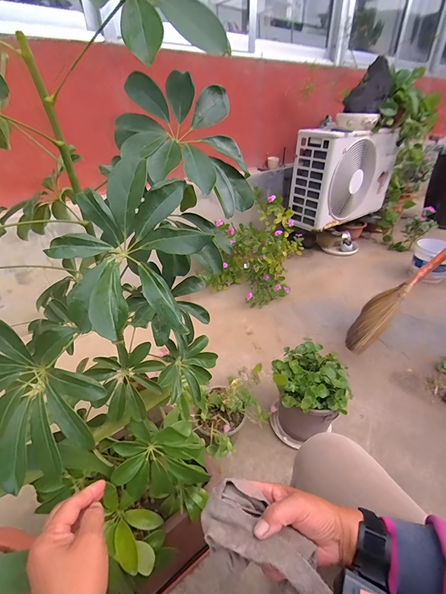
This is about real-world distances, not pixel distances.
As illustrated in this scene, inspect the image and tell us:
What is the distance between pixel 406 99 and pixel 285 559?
2086mm

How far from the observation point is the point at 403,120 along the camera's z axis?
1.667 meters

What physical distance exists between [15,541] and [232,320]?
3.294ft

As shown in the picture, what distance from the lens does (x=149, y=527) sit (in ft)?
1.489

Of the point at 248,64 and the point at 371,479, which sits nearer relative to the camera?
the point at 371,479

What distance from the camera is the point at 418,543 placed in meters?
0.327

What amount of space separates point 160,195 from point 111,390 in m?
0.257

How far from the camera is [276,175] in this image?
1.760 m

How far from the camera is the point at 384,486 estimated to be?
0.444 metres

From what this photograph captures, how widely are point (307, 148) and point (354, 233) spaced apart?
0.683 m

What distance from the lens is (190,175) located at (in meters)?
0.284

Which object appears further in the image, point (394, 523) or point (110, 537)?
point (110, 537)

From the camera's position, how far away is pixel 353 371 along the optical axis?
109.4 centimetres

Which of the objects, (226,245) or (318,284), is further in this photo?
(318,284)

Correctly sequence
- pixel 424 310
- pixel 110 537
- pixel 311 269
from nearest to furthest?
pixel 110 537, pixel 424 310, pixel 311 269

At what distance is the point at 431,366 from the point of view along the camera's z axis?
114.9 cm

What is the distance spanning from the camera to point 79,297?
26.5 centimetres

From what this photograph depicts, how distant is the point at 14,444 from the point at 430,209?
226.5 centimetres

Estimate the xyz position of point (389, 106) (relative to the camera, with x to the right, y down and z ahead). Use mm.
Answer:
(877, -1002, 1551)

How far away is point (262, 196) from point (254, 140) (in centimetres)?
38.5

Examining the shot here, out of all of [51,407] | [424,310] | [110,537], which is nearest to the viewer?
[51,407]

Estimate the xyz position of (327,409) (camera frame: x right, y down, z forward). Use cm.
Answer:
(27.3, 29.3, 77.1)

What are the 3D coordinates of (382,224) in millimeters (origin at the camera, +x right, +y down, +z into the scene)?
(1086, -496, 2013)
